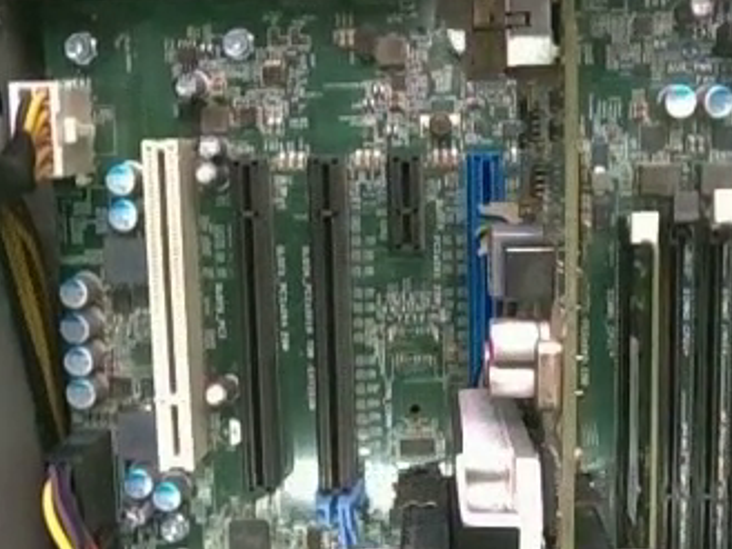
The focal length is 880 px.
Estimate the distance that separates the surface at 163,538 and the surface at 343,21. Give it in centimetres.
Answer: 15.1 centimetres
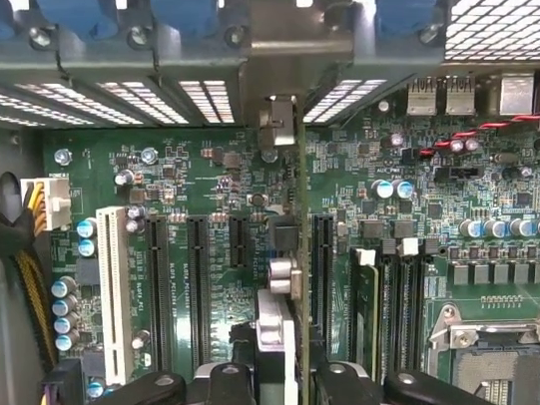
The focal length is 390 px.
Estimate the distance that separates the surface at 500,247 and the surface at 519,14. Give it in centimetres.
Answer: 12.6 centimetres
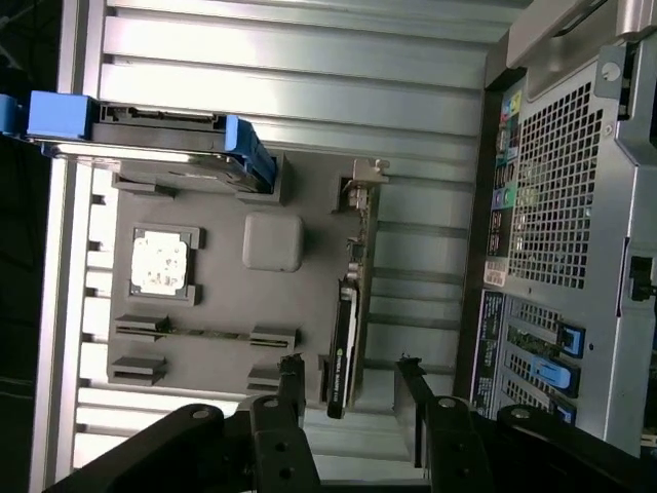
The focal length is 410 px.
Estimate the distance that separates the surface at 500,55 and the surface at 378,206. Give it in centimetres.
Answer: 14.5 centimetres
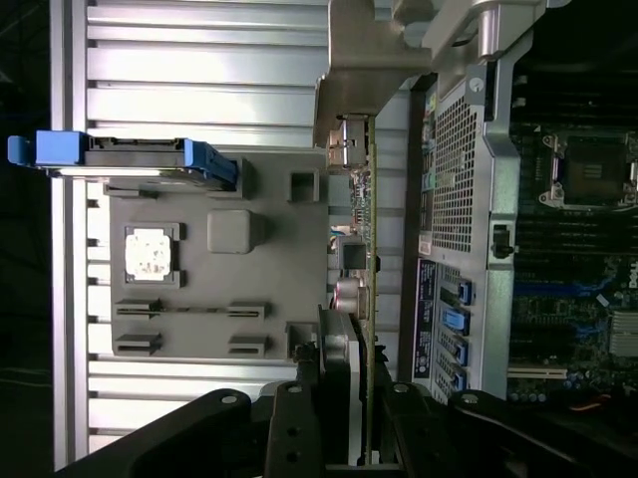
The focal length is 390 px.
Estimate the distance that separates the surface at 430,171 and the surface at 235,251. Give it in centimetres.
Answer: 19.8 centimetres
